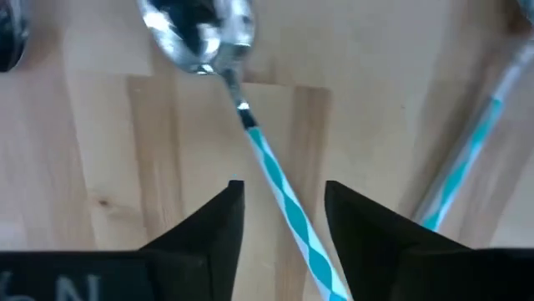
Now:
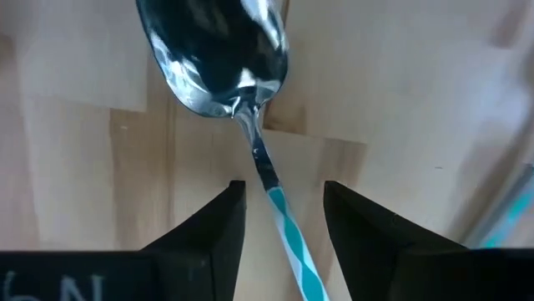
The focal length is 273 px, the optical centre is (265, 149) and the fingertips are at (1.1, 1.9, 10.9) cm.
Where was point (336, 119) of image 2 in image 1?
[303, 67]
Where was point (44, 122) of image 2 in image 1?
[81, 91]
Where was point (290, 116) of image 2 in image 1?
[264, 69]
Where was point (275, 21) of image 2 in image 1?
out of view
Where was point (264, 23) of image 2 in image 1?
out of view
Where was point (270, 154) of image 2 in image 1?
[251, 104]
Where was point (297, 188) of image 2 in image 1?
[276, 130]
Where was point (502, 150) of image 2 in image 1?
[464, 85]
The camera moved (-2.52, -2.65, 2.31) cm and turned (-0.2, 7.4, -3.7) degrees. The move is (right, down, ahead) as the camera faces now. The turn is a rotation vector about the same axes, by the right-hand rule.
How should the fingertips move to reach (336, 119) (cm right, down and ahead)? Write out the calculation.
Same point in image 1: (303, 67)
Lens distortion: small
Corrected for the turn = (303, 67) rotated by (0.2, -7.4, 3.7) degrees = (273, 68)
Shift in x = 273 - 336 = -63 px
Pixels from centre = 273 - 265 = 8 px
Depth = (focal length * move right - pixels from centre * move ahead) / shift = (273 * (-2.52) - 8 * 2.31) / (-63) = (-687.96 - 18.48) / (-63) = -706.44 / (-63) = 11.2 cm
Right of the camera = (x - centre x) * depth / focal length = (336 - 265) * 11.2 / 273 = 2.9 cm
Down from the camera = (y - centre y) * depth / focal length = (119 - 149) * 11.2 / 273 = -1.2 cm
Offset = (right, down, depth) - fingertips = (2.9, -1.2, 11.2) - (1.1, 1.9, 10.9) = (1.8, -3.1, 0.3) cm
Between the fingers? no
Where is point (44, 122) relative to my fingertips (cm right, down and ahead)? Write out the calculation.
Same point in image 1: (81, 91)
Lens distortion: small
Corrected for the turn = (81, 91) rotated by (0.2, -7.4, 3.7) degrees = (29, 70)
Shift in y = 70 - 122 = -52 px
Pixels from centre = 70 - 149 = -79 px
Depth = (focal length * move down - pixels from centre * move ahead) / shift = (273 * (-2.65) - (-79) * 2.31) / (-52) = (-723.45 - (-182.49)) / (-52) = -540.96 / (-52) = 10.4 cm
Right of the camera = (x - centre x) * depth / focal length = (44 - 265) * 10.4 / 273 = -8.4 cm
Down from the camera = (y - centre y) * depth / focal length = (122 - 149) * 10.4 / 273 = -1.0 cm
Offset = (right, down, depth) - fingertips = (-8.4, -1.0, 10.4) - (1.1, 1.9, 10.9) = (-9.5, -2.9, -0.5) cm
Between the fingers? no
